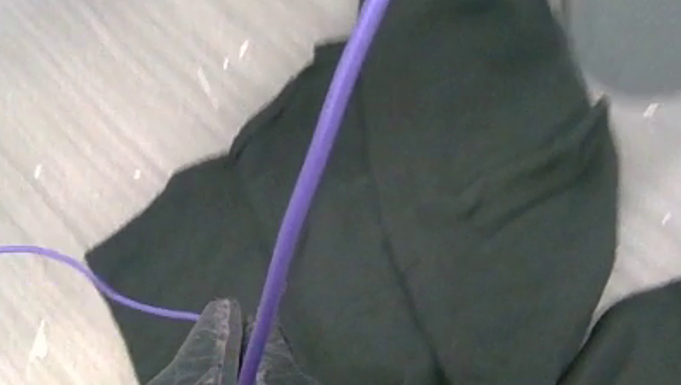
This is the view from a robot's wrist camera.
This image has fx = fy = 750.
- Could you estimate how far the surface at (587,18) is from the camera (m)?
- It's 0.154 meters away.
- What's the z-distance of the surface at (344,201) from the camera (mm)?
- I'd estimate 449 millimeters.
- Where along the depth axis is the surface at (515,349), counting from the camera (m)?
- 0.396 meters or so.
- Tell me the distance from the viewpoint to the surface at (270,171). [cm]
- I'd estimate 46.9 centimeters.
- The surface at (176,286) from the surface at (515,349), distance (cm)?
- Just about 19.9 centimeters.
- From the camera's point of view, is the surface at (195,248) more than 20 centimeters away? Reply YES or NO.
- YES
